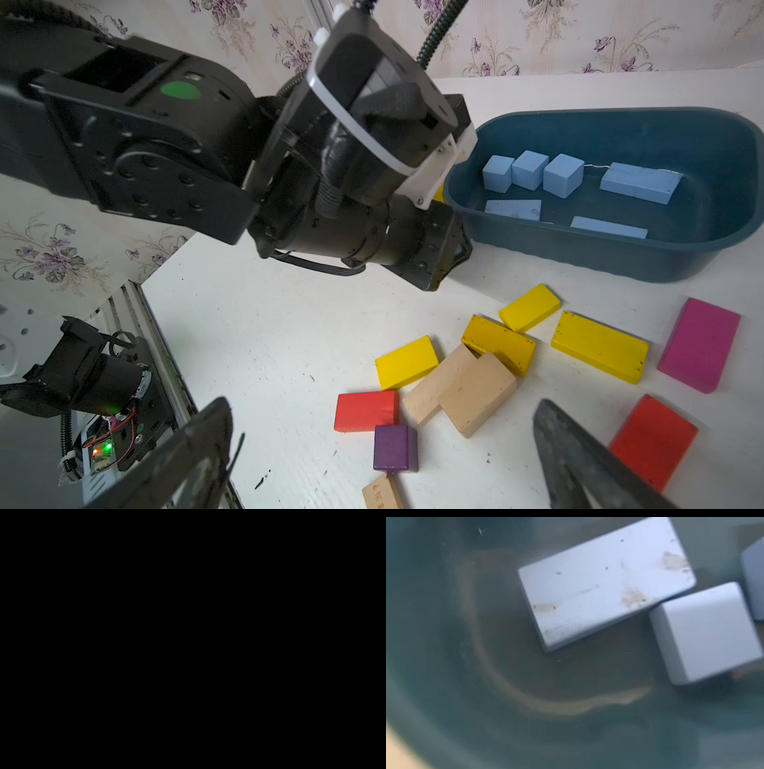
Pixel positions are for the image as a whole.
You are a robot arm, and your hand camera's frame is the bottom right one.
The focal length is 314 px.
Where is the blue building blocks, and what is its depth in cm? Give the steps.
Location: (606, 576)
Edge pixels: (530, 611), (683, 550)
Size in the image = √((683 − 530)² + (611 − 550)²) = 165 px
Actual size ≈ 6.1 cm
Depth = focal length × actual size / size in the image = 314 × 6.1 / 165 = 11.6 cm
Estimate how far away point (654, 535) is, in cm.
11.7
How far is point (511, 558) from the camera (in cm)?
12.7
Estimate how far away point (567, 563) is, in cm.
11.4
